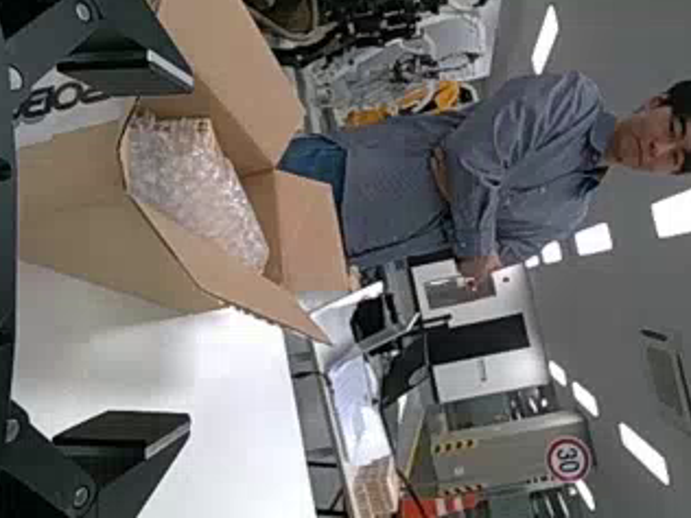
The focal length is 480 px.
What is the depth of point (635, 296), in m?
4.486
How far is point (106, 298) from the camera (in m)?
0.372
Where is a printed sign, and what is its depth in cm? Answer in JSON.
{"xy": [569, 460], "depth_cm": 462.3}
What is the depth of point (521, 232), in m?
1.088
